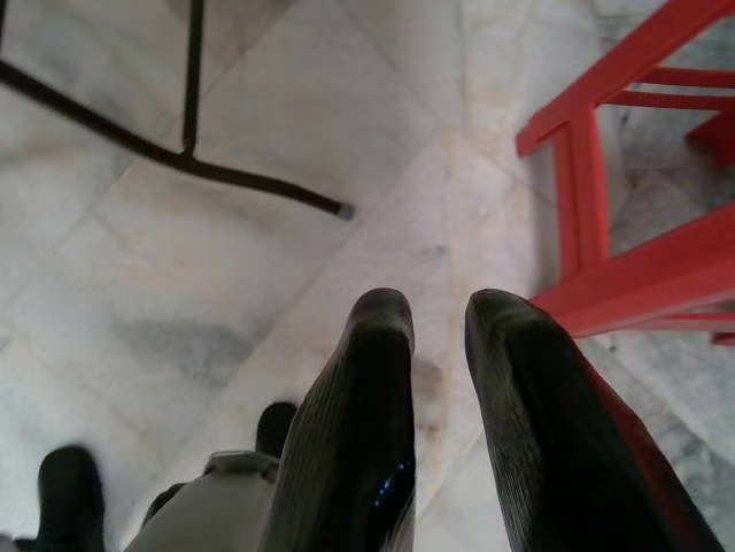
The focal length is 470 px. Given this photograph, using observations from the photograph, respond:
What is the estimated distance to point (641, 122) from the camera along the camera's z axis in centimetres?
80.0

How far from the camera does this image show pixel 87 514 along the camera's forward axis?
59.1 cm

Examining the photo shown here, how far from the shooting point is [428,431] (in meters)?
0.664

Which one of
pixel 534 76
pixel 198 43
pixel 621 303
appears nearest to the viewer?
pixel 621 303

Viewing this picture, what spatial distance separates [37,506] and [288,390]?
0.355 metres

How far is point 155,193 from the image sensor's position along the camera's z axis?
2.290 ft

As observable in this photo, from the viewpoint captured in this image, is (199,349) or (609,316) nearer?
(609,316)

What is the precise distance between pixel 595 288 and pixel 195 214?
55.9 centimetres

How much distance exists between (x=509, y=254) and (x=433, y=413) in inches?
10.49

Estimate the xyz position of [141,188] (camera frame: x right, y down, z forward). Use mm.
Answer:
(-349, -129, 699)

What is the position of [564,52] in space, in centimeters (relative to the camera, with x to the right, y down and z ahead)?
(33.6, -38.6, 80.8)

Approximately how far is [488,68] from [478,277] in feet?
1.200

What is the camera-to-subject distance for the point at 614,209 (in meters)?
0.759

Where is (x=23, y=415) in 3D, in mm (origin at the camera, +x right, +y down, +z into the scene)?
(-474, 193, 627)

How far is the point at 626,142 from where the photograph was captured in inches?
31.01

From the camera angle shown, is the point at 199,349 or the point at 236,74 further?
the point at 236,74

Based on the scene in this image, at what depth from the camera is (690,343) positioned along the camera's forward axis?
721mm

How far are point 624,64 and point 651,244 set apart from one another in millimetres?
219

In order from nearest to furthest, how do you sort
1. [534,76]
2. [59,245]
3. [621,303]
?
1. [621,303]
2. [59,245]
3. [534,76]

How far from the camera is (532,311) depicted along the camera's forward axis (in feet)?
0.281

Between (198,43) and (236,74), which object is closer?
(198,43)

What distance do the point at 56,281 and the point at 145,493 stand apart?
1.066 feet

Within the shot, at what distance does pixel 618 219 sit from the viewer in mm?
757
